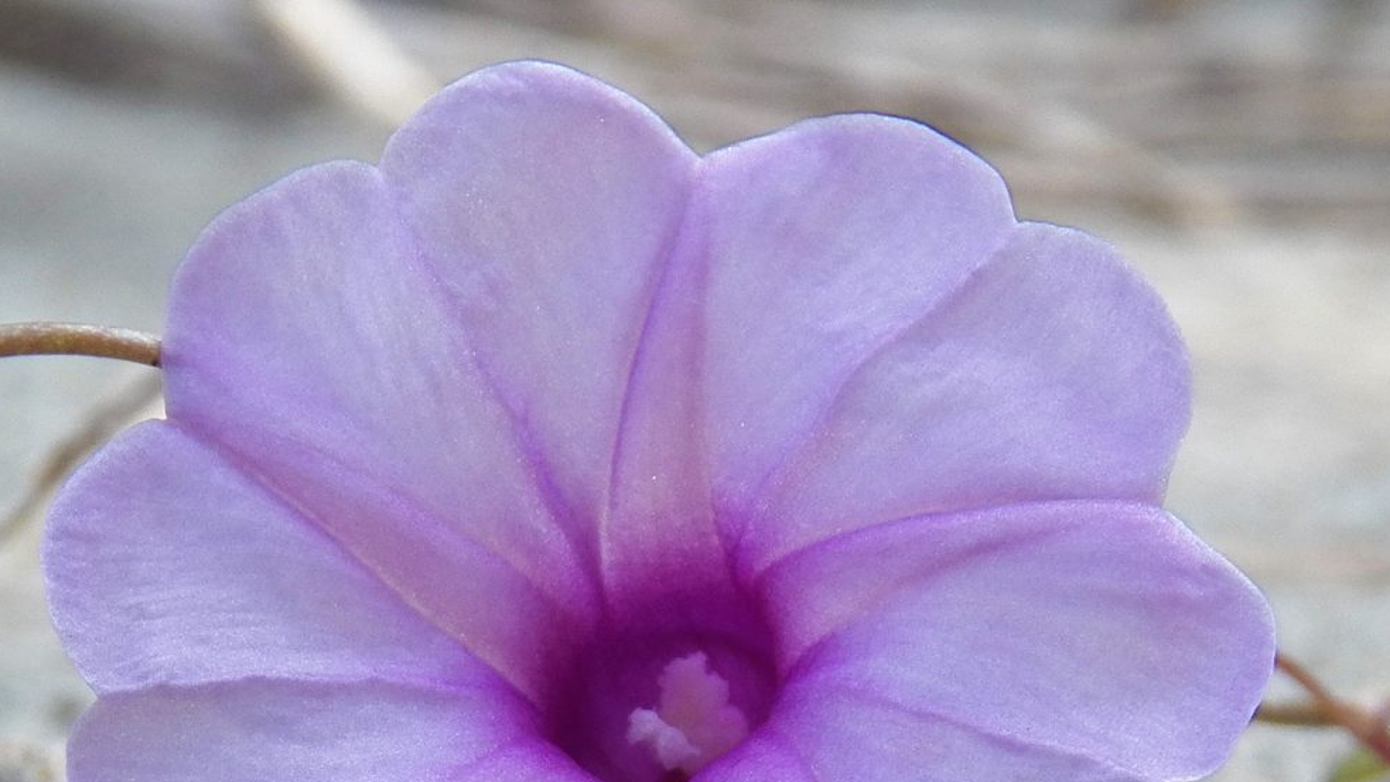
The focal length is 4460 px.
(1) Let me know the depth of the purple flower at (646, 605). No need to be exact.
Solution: 124 millimetres
